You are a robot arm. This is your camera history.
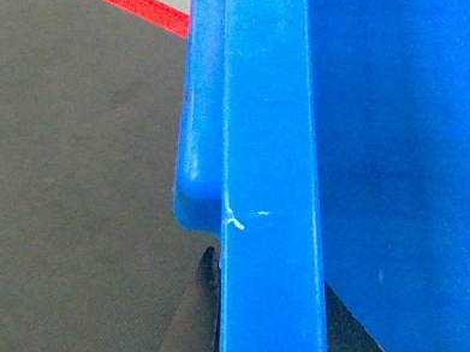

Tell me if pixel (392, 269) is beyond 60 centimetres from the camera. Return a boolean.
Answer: False
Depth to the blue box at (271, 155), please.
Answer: 7.5 centimetres
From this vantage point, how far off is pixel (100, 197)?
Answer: 37.5 centimetres
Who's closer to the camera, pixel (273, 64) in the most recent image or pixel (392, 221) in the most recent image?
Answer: Pixel (273, 64) in the most recent image
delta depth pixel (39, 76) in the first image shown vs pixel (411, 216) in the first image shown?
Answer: 21.1 centimetres
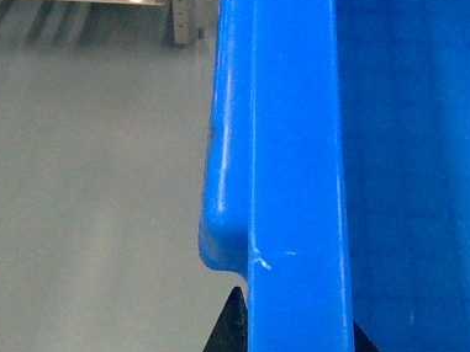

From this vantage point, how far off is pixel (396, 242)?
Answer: 24.1 centimetres
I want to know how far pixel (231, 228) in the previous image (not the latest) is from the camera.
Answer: 7.3 centimetres
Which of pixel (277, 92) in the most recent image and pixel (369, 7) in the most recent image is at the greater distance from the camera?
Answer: Pixel (369, 7) in the most recent image
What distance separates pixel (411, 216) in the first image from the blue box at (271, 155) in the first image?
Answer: 19.0 centimetres
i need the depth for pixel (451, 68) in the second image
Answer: 27.9 centimetres
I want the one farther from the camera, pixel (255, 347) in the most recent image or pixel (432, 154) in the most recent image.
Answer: Pixel (432, 154) in the most recent image
